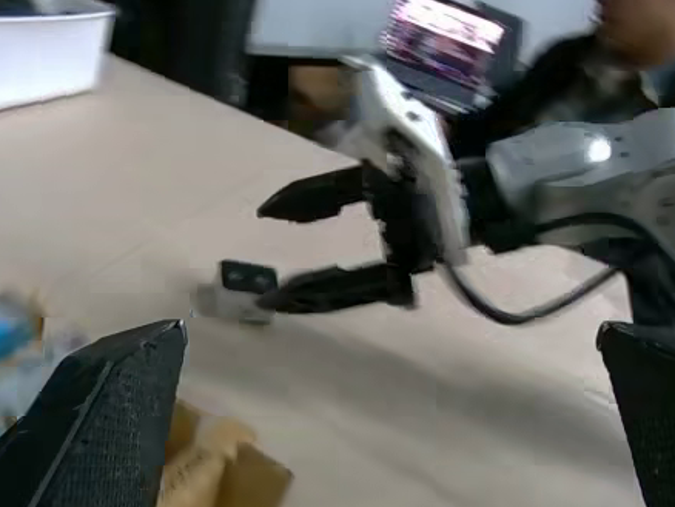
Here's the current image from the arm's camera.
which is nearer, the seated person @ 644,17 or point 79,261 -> Point 79,261 is closest.
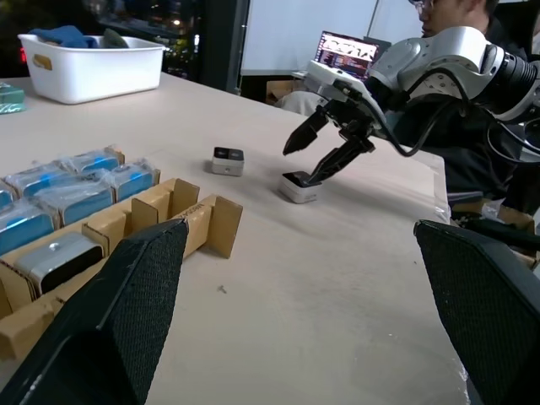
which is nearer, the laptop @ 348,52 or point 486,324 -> Point 486,324 is closest.
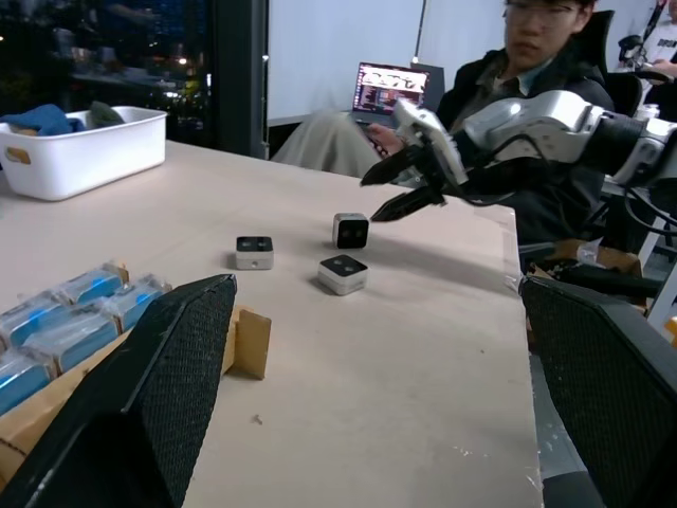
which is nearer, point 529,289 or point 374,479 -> Point 529,289 is closest.
